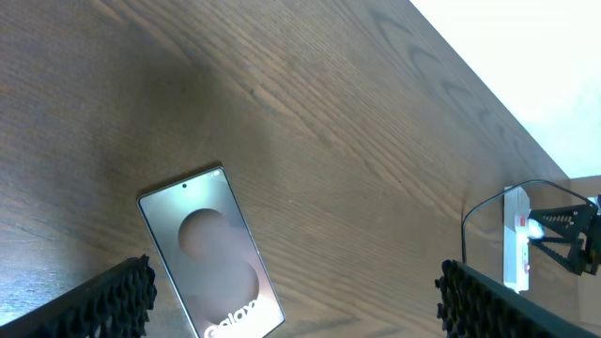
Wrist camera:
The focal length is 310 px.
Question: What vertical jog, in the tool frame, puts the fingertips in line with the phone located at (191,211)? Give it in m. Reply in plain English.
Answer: Shift 0.075 m down.

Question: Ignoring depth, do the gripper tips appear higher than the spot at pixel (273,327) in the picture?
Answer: Yes.

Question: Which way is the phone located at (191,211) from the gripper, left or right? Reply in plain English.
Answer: Confirmed: left.

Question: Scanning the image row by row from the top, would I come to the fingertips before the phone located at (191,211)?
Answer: No.

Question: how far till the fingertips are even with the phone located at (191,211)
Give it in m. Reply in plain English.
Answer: Looks like 0.147 m.

